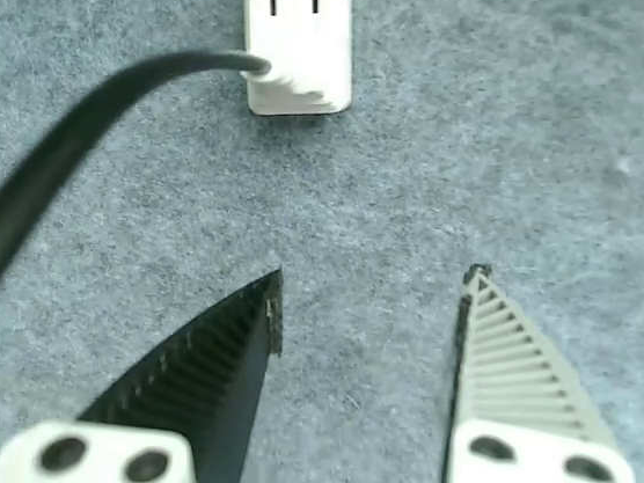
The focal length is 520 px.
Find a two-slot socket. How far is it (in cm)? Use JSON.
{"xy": [297, 26], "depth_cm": 14.0}
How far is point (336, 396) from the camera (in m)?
0.195
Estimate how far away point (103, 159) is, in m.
0.186
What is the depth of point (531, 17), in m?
0.152
